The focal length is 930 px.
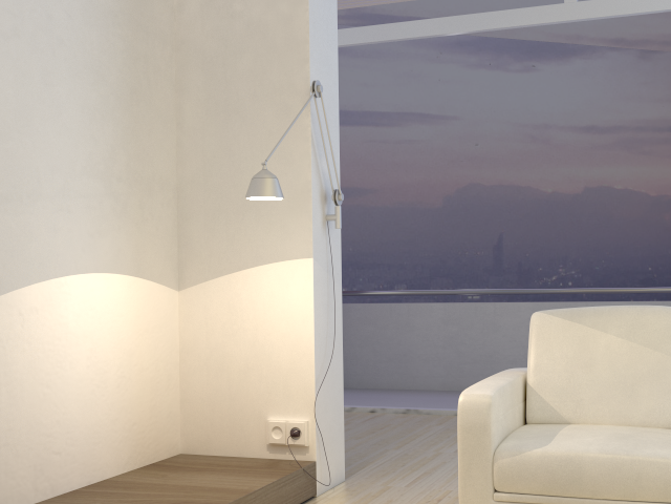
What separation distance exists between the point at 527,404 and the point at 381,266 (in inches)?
288

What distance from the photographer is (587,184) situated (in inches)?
475

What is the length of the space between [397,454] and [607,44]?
9.16 m

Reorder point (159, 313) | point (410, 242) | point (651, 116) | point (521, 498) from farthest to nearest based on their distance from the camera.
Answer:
point (651, 116) → point (410, 242) → point (159, 313) → point (521, 498)

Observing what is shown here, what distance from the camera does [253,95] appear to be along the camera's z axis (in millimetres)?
4384

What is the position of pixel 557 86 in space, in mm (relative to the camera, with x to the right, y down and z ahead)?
(2873, -2138, 11976)

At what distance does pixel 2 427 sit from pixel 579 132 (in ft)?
32.7

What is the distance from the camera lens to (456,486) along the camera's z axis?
436cm

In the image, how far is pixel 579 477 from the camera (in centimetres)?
322

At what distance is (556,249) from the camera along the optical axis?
1190cm

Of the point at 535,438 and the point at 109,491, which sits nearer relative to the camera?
the point at 535,438

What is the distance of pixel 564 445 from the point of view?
331cm

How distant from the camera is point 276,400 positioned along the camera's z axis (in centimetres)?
431

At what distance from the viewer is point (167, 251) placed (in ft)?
14.5

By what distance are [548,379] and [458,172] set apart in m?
7.84

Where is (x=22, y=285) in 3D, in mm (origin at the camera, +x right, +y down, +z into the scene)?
(-1166, 124, 3515)

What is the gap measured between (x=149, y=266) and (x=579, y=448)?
2099mm

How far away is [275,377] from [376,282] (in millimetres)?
6860

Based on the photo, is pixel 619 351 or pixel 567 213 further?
pixel 567 213

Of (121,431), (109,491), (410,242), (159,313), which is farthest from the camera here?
(410,242)

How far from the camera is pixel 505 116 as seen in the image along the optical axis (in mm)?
11735

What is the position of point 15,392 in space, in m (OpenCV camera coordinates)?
(-1.18, 0.52, 3.46)

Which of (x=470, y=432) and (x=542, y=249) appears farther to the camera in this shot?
(x=542, y=249)
